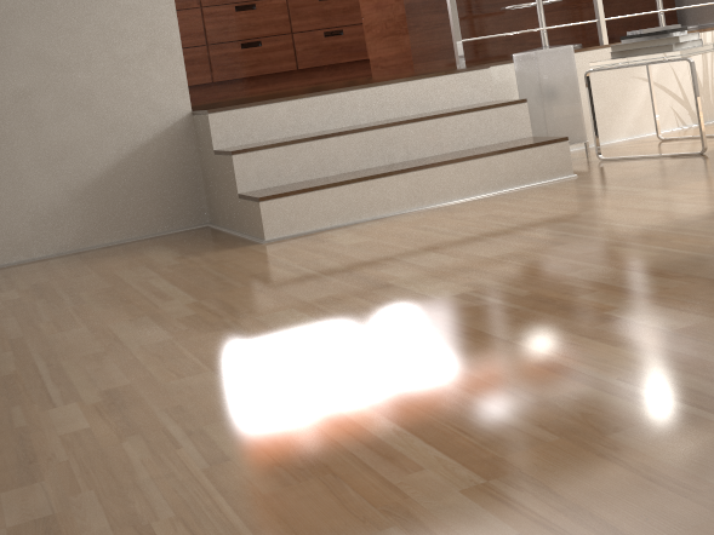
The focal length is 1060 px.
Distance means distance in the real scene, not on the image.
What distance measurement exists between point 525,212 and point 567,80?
1.29m

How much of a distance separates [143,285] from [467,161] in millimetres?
1270

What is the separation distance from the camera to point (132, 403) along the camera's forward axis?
1.92 metres

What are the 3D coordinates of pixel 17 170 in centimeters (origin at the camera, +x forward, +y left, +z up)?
(391, 125, 36)

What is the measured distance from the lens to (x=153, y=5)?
401cm

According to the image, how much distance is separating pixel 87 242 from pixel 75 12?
87 centimetres

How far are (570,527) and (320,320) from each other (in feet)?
3.85

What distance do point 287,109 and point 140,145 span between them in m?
0.59

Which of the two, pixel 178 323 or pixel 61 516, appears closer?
pixel 61 516

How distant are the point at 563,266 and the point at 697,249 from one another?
0.98 feet

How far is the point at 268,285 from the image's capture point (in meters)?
2.80

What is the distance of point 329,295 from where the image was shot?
2545 mm

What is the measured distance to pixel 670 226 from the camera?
107 inches

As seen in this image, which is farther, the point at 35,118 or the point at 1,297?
the point at 35,118

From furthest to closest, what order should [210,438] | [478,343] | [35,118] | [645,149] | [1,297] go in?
[645,149], [35,118], [1,297], [478,343], [210,438]

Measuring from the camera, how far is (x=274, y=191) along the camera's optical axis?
359cm

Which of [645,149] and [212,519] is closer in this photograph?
[212,519]

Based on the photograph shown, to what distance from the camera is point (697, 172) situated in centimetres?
355

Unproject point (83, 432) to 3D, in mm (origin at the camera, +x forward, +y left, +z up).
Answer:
(1805, 447, -264)

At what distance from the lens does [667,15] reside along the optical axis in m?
6.43

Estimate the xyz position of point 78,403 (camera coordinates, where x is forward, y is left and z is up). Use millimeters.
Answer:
(1981, 501, -240)

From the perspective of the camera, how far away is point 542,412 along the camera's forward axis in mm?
1552

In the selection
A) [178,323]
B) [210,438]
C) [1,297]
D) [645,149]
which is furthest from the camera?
[645,149]
